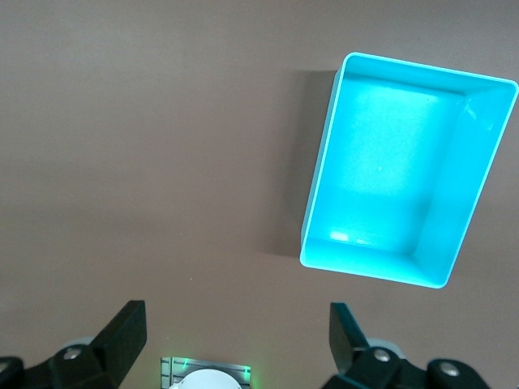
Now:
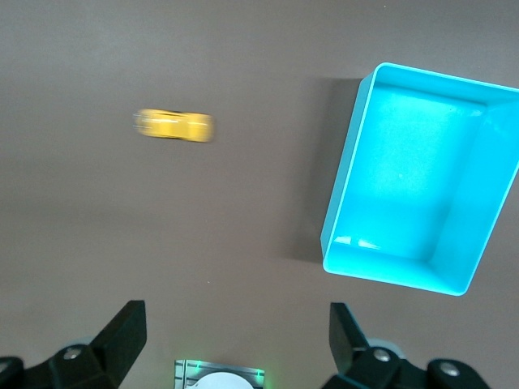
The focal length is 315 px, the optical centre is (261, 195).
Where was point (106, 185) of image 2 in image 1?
[86, 183]
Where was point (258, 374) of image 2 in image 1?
[245, 371]
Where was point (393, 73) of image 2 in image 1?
[364, 63]
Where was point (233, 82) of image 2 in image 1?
[208, 77]
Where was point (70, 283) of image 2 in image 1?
[55, 282]
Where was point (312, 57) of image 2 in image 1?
[286, 50]
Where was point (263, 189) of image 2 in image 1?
[242, 184]
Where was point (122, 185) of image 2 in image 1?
[101, 184]
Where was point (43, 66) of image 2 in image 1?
[18, 66]
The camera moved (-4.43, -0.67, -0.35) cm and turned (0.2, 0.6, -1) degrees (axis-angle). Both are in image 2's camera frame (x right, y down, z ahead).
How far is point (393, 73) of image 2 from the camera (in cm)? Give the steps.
In image 1: (364, 63)
Lens distortion: small
With the camera's turn undone = (364, 63) rotated by (-0.2, -0.6, 1) degrees = (362, 67)
Parallax in x = 362 - 393 = -31 px
Pixels from centre = 362 - 261 = 101 px
Depth = (focal length * move right - pixels from centre * move ahead) / parallax = (315 * (-4.43) - 101 * (-0.35)) / (-31) = (-1395.45 - (-35.35)) / (-31) = -1360.1 / (-31) = 43.9 cm
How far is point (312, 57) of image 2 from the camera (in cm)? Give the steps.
In image 1: (286, 50)
Lens distortion: small
With the camera's turn undone = (286, 50) rotated by (-0.2, -0.6, 1) degrees = (285, 52)
Parallax in x = 285 - 312 = -27 px
Pixels from centre = 285 - 261 = 24 px
Depth = (focal length * move right - pixels from centre * move ahead) / parallax = (315 * (-4.43) - 24 * (-0.35)) / (-27) = (-1395.45 - (-8.4)) / (-27) = -1387.05 / (-27) = 51.4 cm
